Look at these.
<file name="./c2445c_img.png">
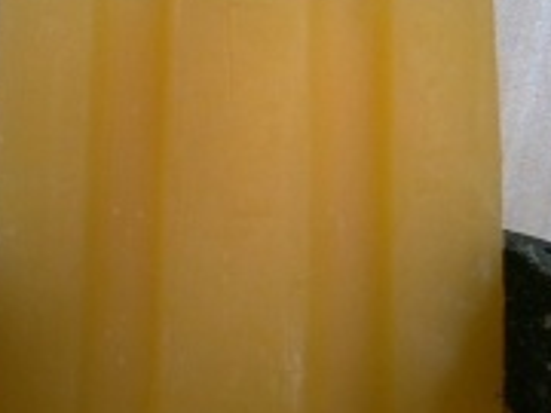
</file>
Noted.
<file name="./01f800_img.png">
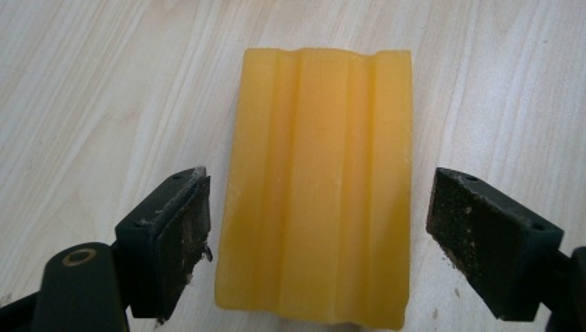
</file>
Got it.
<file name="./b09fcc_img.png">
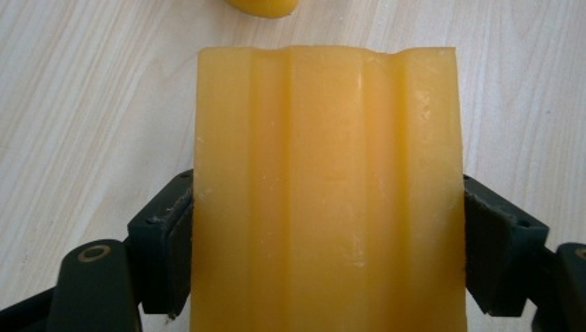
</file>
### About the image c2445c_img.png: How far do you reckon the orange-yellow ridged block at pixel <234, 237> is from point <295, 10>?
Estimated: 4 cm.

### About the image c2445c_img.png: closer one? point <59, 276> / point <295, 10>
Point <59, 276>, by the look of it.

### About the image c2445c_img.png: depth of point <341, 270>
Its depth is about 8 cm.

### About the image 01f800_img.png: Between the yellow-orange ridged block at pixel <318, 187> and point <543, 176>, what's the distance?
Looks like 11 cm.

